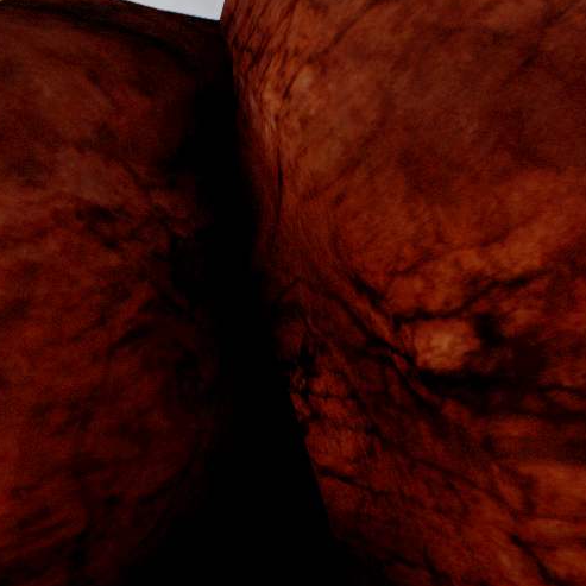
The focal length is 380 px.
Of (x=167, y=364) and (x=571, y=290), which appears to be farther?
(x=167, y=364)

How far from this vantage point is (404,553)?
15.4 feet

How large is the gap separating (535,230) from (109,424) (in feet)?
14.3

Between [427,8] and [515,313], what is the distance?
2829 millimetres

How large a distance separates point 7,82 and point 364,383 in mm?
4914

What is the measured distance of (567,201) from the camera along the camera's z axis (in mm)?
2619

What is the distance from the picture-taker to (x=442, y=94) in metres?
3.12

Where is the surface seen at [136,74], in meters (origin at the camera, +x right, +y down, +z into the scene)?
(-1.90, -2.65, 4.37)

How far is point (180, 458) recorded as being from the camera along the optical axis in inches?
202

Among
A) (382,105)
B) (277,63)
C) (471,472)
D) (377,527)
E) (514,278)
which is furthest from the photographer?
(377,527)

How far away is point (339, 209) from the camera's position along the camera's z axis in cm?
367

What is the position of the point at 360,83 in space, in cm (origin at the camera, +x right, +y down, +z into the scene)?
(65, -200, 348)

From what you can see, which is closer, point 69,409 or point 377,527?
point 69,409

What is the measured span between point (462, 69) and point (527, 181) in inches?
45.2

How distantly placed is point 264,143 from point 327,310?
2.49 m

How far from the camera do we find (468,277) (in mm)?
3010

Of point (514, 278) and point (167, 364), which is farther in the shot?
point (167, 364)

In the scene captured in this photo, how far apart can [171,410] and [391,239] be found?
3341 mm

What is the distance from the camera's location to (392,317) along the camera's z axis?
363 cm

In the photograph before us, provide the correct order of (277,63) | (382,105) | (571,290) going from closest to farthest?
(571,290) → (382,105) → (277,63)

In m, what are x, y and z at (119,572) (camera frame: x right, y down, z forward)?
(-2.06, 3.28, 4.79)

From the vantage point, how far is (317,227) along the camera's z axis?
13.8 ft

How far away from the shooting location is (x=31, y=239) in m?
3.51
